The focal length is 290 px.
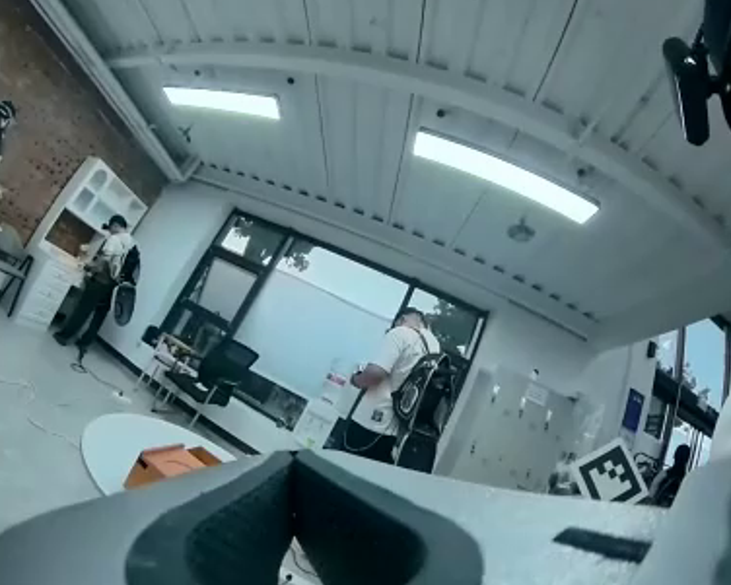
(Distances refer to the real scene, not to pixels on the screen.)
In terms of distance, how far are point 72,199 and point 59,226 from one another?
41.3 centimetres

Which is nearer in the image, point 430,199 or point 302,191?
point 430,199

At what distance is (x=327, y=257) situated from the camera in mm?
3800

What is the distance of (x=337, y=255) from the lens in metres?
3.821

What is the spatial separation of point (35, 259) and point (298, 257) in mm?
3067

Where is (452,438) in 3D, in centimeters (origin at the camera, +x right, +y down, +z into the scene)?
(90.0, 140.8, 277.8)

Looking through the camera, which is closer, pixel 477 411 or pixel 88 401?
pixel 88 401

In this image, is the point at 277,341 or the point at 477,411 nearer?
the point at 477,411

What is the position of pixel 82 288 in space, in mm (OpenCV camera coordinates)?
(-3021, -83, 2259)

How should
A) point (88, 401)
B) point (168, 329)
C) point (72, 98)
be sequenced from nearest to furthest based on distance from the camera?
point (88, 401) → point (72, 98) → point (168, 329)

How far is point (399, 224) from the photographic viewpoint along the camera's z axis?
11.320 feet

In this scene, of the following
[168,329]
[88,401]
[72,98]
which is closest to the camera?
[88,401]

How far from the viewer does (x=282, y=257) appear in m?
3.747

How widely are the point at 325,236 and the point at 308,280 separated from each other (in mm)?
627

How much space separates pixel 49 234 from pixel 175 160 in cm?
213.1

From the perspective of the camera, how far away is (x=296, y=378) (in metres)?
3.224

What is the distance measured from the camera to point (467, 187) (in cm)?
254.7

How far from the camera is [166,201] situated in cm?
355.3

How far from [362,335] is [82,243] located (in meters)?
3.671

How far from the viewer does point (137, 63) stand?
1.883 metres

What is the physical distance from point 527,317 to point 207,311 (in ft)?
12.886

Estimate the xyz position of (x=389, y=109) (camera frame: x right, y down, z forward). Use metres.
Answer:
(0.237, -1.380, 2.108)

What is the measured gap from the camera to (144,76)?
2.257 metres
